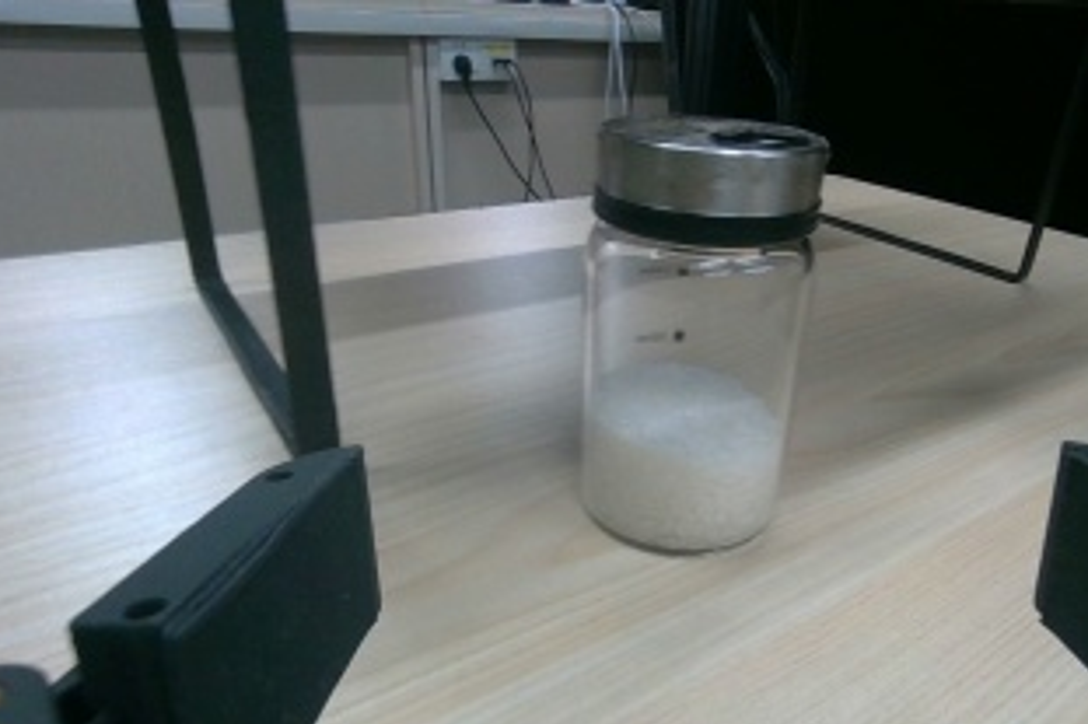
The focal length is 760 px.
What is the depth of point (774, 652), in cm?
21.8
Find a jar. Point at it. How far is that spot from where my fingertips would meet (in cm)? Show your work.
Where the fingertips would meet: pixel (708, 471), depth: about 11.4 cm
Jar: pixel (708, 183), depth: about 20.2 cm
Ahead = object depth - fingertip depth = 20.2 - 11.4 = 8.8 cm
Right of the fingertips: about 0.7 cm
Down from the fingertips: about -7.0 cm
Total distance = sqrt(ahead^2 + right^2 + down^2) = sqrt(8.8^2 + 0.7^2 + (-7.0)^2) = 11.3 cm
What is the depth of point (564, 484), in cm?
28.8
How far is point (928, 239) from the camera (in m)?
0.670
